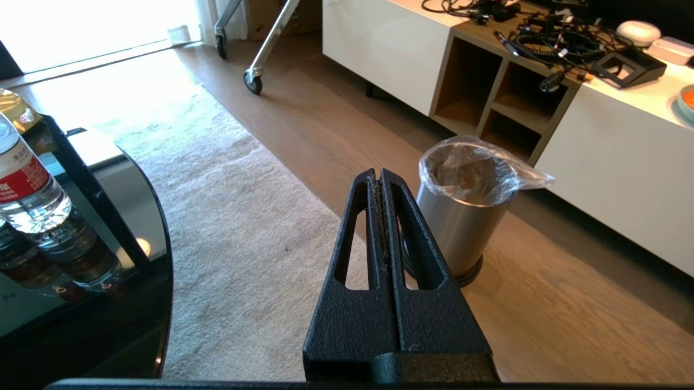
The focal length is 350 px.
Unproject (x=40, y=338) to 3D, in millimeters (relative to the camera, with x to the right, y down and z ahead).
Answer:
(-292, 130, 338)

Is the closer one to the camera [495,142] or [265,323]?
[265,323]

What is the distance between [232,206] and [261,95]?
62.6cm

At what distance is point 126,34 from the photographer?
5.602ft

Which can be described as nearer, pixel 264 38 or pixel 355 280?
pixel 355 280

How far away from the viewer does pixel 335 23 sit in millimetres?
1385

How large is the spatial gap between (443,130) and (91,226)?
1204 millimetres

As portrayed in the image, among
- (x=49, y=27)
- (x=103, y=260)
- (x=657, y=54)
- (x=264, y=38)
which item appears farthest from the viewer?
(x=264, y=38)

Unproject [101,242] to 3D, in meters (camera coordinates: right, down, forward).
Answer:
(-0.290, 0.048, 0.418)

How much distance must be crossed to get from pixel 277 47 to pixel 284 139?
76.2 centimetres

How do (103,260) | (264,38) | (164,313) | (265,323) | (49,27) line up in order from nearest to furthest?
1. (164,313)
2. (103,260)
3. (265,323)
4. (49,27)
5. (264,38)

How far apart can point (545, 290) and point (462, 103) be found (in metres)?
0.67

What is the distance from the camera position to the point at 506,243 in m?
1.00

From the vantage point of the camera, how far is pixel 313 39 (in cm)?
188.4

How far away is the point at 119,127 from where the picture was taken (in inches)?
50.76

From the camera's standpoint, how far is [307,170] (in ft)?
3.86

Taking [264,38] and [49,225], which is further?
[264,38]

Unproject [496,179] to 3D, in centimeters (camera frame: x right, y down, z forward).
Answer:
(32.7, -4.9, 76.8)

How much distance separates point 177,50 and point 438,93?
4.323ft

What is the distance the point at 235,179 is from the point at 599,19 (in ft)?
3.88

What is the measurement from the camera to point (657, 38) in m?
0.91

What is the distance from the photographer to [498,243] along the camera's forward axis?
100.1 cm

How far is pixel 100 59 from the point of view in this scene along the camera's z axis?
5.304 ft
